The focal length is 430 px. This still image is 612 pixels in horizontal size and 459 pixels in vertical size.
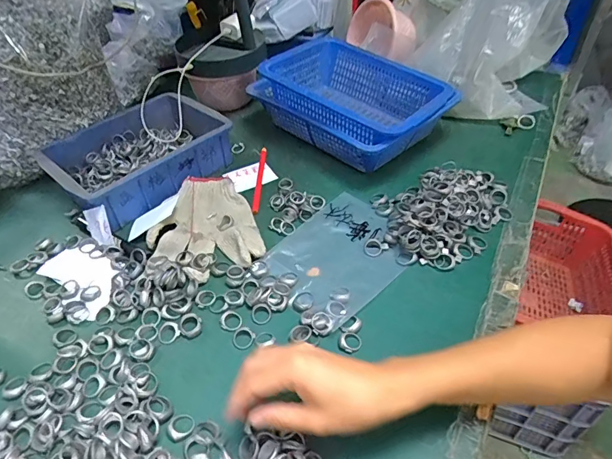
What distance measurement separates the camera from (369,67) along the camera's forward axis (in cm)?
75.1

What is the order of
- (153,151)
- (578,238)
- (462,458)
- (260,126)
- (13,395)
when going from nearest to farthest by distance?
(462,458) → (13,395) → (153,151) → (260,126) → (578,238)

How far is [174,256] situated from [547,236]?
106.1 cm

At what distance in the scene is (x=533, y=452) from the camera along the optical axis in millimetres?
1027

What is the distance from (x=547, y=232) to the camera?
1.192 metres

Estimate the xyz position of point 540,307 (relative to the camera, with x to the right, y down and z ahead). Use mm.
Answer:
(578, 191, 1061)

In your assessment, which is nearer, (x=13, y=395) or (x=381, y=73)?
(x=13, y=395)

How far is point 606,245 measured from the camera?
1158 mm

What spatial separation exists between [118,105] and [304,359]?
2.060 feet

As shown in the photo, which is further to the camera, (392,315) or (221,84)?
(221,84)

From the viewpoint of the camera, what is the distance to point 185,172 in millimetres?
643

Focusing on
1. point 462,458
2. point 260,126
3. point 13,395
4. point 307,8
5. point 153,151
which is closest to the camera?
point 462,458

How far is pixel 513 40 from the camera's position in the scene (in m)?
0.759

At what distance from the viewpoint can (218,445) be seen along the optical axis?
0.373 meters

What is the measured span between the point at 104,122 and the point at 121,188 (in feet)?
0.687

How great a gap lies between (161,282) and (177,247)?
6.2cm

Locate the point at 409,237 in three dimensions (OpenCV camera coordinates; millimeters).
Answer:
(126, 9, 521)

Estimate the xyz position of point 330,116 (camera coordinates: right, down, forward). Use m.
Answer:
(0.036, -0.167, 0.635)

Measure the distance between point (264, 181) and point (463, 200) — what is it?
11.56 inches

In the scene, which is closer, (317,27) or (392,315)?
(392,315)

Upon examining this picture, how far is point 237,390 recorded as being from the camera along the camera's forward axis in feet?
1.116

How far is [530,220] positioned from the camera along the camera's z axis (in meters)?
0.572

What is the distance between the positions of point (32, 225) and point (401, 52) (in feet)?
2.500
